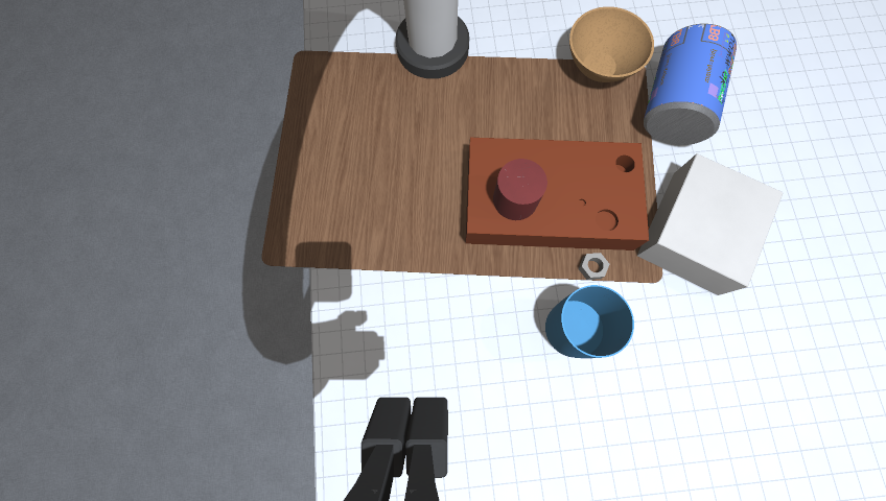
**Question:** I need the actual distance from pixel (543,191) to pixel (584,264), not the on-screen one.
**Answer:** approx. 10.4cm

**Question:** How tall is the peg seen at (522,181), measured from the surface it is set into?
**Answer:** approx. 4.5cm

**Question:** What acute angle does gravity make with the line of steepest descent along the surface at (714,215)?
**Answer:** approx. 90°

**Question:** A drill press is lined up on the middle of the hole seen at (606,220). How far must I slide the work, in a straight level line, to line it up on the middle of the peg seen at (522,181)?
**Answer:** approx. 9.5cm

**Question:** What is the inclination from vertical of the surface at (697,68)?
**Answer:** approx. 76°

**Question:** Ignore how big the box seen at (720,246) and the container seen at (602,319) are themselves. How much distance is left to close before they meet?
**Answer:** approx. 7.7cm

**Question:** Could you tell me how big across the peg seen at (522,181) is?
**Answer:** approx. 4.6cm

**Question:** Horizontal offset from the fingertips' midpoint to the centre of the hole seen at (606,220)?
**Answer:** approx. 23.3cm

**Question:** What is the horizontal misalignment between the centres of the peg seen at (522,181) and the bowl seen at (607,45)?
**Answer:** approx. 22.2cm

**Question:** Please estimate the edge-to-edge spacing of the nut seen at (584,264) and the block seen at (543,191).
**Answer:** approx. 0.8cm

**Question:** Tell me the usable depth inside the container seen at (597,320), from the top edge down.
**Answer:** approx. 7.1cm

